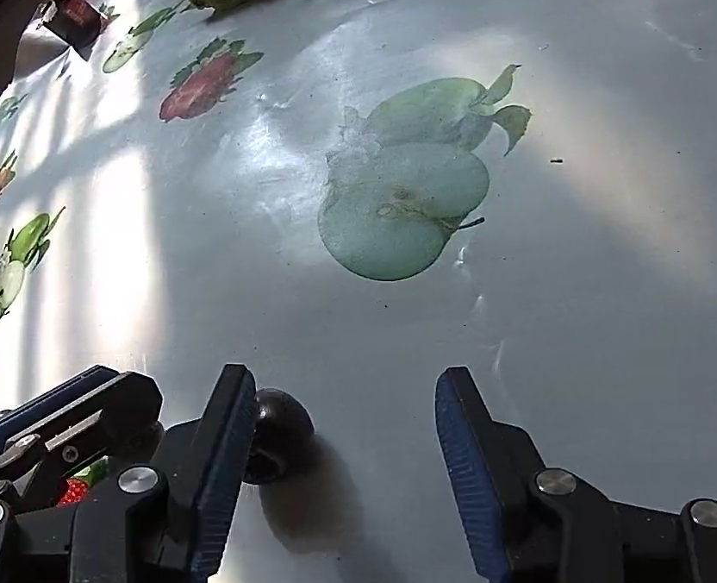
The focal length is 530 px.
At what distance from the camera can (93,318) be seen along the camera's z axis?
0.218 metres

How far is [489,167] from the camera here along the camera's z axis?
16.6 cm

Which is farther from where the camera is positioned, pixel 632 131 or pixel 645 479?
pixel 632 131

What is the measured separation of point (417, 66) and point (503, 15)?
4.7cm

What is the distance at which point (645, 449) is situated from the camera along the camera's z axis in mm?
105

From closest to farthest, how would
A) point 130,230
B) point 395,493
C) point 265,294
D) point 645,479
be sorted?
point 645,479, point 395,493, point 265,294, point 130,230

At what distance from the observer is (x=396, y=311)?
15.5cm

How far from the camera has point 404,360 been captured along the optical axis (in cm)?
14.5

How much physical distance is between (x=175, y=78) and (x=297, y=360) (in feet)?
0.802

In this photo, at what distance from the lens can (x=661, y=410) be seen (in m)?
0.108

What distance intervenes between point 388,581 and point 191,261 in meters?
0.144

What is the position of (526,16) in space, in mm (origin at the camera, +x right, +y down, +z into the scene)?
(73, -116, 197)

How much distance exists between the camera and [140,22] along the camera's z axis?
438 mm

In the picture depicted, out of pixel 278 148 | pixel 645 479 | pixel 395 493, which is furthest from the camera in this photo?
pixel 278 148

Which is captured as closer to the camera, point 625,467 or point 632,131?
point 625,467

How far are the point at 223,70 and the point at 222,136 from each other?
70mm

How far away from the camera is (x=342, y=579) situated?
0.121 meters

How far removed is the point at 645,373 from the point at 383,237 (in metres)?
0.092

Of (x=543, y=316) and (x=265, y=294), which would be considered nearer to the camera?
(x=543, y=316)

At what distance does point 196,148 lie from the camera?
25.0 cm

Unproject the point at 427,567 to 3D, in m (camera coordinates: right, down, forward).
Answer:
(0.017, 0.066, 0.114)

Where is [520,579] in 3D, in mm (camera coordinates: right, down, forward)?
(24, 42, 67)

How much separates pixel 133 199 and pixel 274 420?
176 mm
